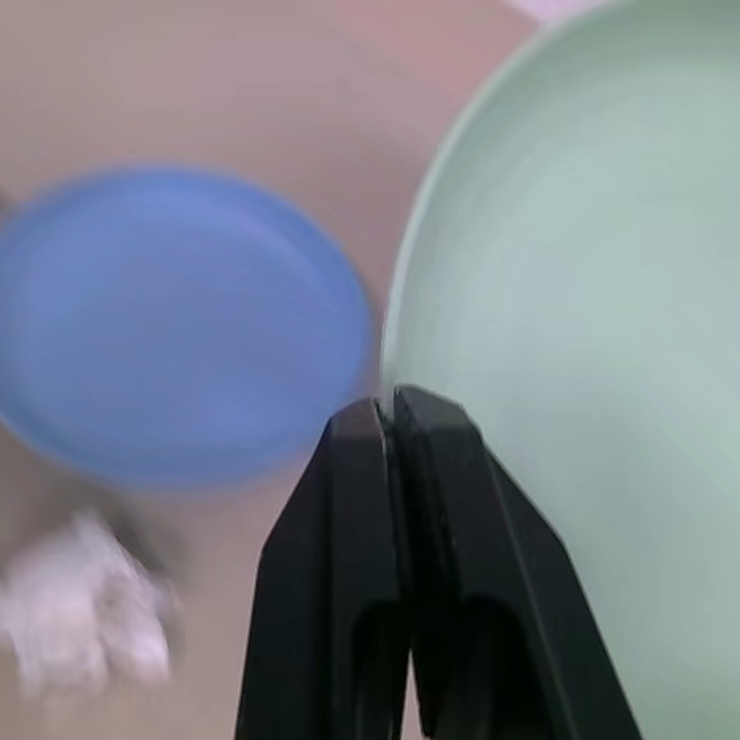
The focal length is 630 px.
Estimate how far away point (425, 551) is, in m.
0.069
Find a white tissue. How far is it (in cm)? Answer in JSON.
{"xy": [73, 605], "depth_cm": 23.4}
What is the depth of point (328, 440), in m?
0.078
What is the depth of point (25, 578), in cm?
24.1
